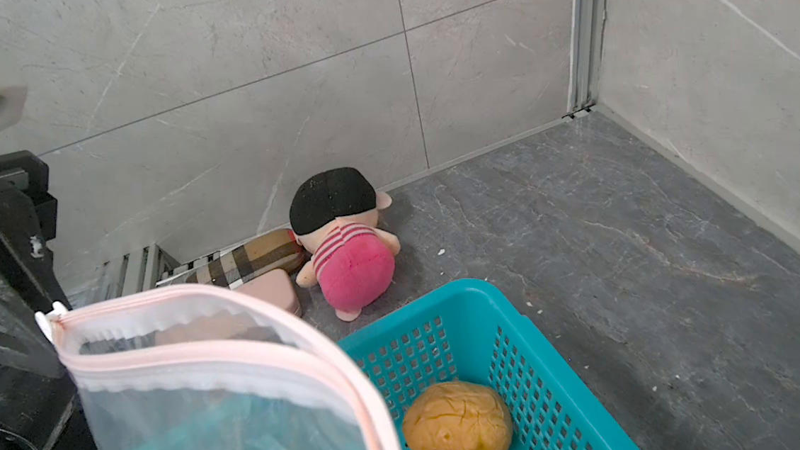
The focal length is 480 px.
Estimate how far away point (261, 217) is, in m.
0.752
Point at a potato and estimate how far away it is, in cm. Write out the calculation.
Position in the image: (457, 422)
Edge pixels: (404, 416), (512, 426)
Size in the image = √((512 − 404)² + (426 − 416)²) = 108 px
Real size ≈ 8.7 cm
Depth = focal length × real size / size in the image = 480 × 8.7 / 108 = 38.7 cm
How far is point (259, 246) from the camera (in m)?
0.618
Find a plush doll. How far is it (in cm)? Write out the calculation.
Position in the image: (334, 209)
Edge pixels: (305, 248), (397, 239)
Size in the image = √((397 − 305)² + (248 − 239)²) = 92 px
Real size ≈ 11.1 cm
Depth = focal length × real size / size in the image = 480 × 11.1 / 92 = 57.9 cm
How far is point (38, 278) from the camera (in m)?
0.209
